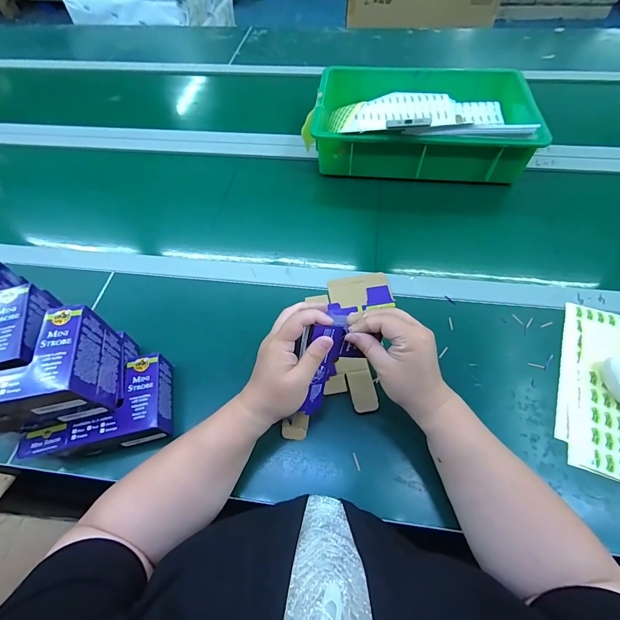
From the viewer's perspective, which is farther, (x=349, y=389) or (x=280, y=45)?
(x=280, y=45)

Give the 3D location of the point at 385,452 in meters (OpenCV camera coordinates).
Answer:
(0.088, 0.167, 0.391)

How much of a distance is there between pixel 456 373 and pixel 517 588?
0.223m

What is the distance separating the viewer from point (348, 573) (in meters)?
0.270

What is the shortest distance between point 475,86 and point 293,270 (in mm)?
588

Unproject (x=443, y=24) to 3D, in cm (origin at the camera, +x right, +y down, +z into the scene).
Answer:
(52.4, -112.1, 130.4)

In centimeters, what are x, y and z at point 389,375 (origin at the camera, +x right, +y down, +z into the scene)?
(8.2, 6.8, 34.2)

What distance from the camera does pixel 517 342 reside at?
18.37 inches

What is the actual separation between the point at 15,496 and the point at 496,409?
0.648 metres

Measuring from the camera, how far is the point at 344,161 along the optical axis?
2.102ft

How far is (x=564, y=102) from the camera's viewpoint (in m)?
1.636

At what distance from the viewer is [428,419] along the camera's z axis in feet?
1.107

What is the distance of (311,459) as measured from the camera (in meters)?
0.396

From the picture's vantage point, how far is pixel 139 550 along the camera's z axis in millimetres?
295

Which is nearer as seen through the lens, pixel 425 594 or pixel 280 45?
pixel 425 594

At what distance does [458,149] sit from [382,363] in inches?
18.09

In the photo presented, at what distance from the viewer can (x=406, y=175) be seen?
65.1 centimetres

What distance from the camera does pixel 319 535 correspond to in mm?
294

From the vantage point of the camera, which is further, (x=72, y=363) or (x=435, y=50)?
(x=435, y=50)

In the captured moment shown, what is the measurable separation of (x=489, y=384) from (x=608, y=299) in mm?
242

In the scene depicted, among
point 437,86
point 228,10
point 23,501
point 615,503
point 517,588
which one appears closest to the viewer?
point 517,588

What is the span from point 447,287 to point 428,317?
0.063 m

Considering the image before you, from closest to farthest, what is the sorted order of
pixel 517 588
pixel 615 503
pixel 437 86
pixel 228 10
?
1. pixel 517 588
2. pixel 615 503
3. pixel 437 86
4. pixel 228 10
